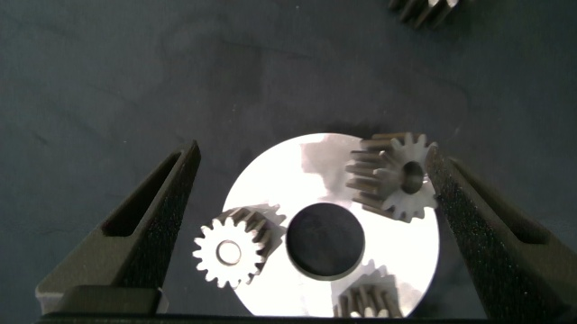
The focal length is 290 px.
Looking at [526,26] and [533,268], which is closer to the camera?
[533,268]

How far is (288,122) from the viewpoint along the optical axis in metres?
0.191

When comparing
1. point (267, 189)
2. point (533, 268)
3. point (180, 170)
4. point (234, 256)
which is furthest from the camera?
point (267, 189)

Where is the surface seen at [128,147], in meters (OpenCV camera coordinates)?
(-0.112, -0.010, 0.204)

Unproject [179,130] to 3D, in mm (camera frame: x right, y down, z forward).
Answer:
(-74, -22, 199)

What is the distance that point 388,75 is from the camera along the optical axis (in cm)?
18.3

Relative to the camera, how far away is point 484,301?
87 millimetres

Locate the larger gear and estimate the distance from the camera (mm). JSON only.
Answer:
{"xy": [396, 175], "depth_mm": 132}

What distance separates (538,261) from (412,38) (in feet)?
0.492

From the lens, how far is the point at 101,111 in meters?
0.205

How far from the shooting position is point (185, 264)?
0.670 ft

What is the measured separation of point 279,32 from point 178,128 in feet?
0.305

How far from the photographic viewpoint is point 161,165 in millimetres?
104

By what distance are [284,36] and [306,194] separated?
4.07 inches

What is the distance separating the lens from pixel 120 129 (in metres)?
0.204

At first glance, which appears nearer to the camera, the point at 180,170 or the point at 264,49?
the point at 180,170

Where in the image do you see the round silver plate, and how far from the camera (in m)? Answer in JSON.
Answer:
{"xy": [270, 180], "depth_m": 0.189}

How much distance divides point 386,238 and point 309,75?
114 mm

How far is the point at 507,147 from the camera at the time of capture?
17.8 centimetres
